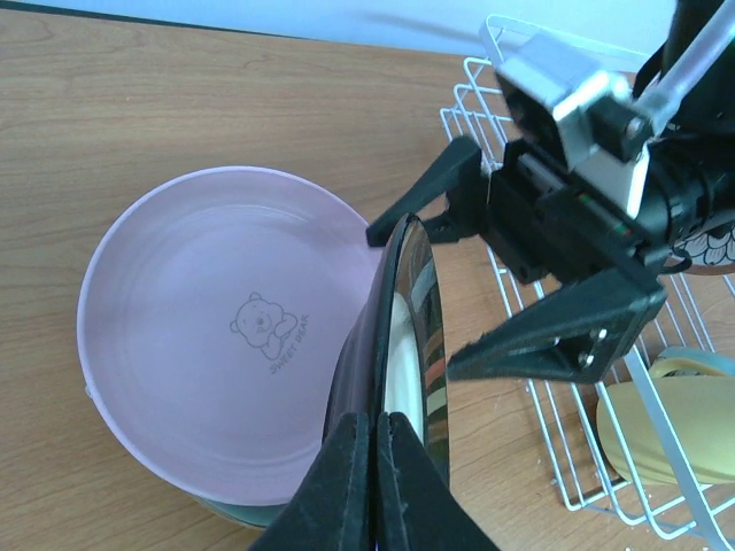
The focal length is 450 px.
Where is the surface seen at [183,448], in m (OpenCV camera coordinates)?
(-0.088, 0.084, 0.218)

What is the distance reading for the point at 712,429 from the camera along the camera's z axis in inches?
12.10

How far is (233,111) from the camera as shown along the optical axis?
36.5 centimetres

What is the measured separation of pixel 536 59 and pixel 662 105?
0.05 meters

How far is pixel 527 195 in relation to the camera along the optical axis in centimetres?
23.7

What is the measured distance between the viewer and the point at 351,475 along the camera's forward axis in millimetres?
66

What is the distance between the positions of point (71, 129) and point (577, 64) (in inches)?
12.29

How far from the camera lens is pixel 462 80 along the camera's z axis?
51.4 cm

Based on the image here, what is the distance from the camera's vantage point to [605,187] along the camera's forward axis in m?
0.20

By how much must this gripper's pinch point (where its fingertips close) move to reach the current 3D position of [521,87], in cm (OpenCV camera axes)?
(5.9, -10.7, 7.6)

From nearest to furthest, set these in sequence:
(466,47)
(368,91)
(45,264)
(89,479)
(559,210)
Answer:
1. (559,210)
2. (89,479)
3. (45,264)
4. (368,91)
5. (466,47)

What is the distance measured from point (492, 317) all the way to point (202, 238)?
0.24m

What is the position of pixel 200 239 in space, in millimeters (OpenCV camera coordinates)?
(-98, -23, 270)

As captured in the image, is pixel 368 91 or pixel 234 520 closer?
pixel 234 520

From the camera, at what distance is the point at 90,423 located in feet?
0.79

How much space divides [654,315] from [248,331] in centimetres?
20.6

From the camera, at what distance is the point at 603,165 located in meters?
0.19

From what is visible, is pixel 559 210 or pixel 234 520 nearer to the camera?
pixel 559 210

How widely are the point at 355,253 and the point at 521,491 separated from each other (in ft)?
0.71

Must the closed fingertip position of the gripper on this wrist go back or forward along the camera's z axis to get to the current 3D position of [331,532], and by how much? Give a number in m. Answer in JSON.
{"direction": "back", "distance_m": 0.042}

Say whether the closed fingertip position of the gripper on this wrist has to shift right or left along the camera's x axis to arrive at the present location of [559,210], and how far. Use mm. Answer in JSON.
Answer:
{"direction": "right", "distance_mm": 88}

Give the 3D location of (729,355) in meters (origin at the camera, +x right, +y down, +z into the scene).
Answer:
(0.418, 0.089, 0.507)

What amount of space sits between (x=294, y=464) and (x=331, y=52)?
381mm

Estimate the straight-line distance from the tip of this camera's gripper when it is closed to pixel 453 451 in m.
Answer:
0.25

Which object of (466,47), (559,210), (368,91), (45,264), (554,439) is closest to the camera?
(559,210)

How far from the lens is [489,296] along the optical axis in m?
0.40

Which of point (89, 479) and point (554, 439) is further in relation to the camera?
point (554, 439)
